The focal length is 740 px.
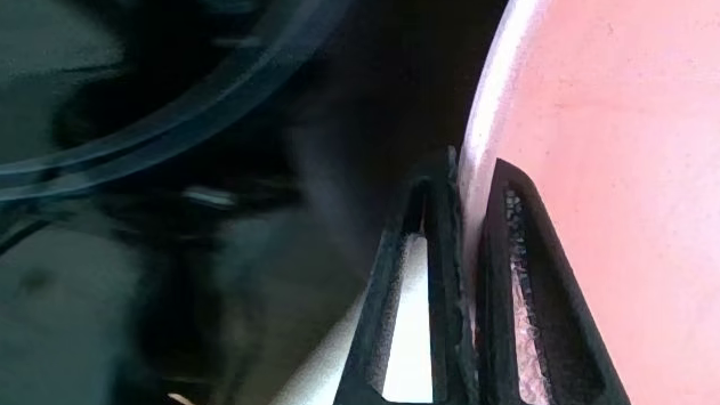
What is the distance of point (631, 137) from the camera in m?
0.167

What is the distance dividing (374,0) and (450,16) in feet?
0.071

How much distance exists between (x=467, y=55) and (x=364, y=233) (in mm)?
57

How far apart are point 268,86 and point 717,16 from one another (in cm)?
11.0

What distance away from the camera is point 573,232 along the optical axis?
6.54 inches

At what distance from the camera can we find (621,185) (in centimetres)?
17.0

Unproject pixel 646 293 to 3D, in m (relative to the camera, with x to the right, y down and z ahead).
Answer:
(0.070, 0.022, 0.180)

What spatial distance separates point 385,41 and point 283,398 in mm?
108

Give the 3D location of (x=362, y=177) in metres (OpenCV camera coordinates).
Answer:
(0.001, -0.007, 0.206)

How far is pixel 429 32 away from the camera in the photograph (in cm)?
19.8

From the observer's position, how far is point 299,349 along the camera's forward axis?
21.6 centimetres

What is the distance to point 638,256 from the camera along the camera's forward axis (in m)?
0.176

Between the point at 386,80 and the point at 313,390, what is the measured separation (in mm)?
95

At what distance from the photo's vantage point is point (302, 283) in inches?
8.33

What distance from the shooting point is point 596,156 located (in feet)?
0.540

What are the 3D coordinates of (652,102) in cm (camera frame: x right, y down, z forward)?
(6.6, -2.3, 16.6)

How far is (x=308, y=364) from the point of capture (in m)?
0.219
